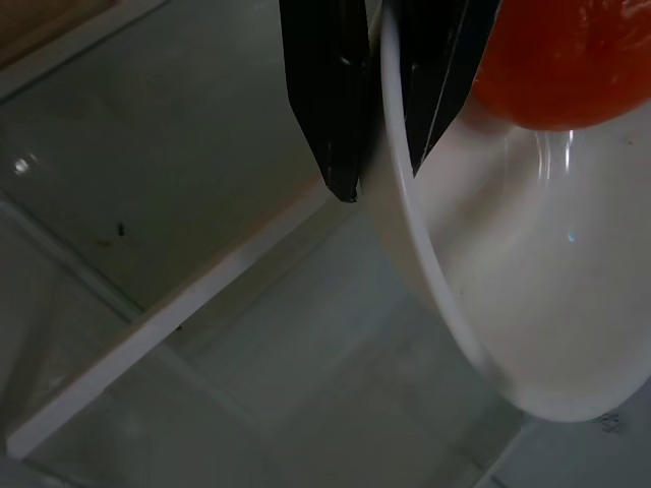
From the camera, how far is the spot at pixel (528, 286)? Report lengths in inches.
Around 5.7 inches.
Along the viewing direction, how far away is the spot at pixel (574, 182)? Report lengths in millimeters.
Around 158 millimeters.
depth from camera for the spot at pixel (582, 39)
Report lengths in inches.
The spot at pixel (582, 39) sits about 3.7 inches away.
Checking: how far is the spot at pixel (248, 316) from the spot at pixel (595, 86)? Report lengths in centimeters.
38.4 centimeters
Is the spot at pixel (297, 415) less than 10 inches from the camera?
no
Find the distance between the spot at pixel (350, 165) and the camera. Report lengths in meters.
0.079 meters, roughly.
